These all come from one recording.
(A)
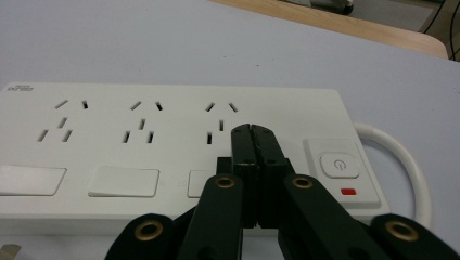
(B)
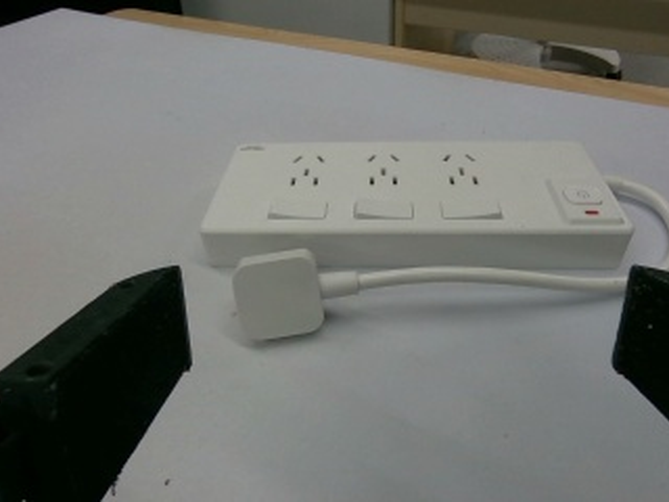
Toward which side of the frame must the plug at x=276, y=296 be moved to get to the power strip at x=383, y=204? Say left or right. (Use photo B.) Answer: Right
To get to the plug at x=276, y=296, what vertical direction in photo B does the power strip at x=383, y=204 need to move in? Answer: Down
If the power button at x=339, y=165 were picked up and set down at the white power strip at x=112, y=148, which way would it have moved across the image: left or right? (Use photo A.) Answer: Left
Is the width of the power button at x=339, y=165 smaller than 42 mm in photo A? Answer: Yes
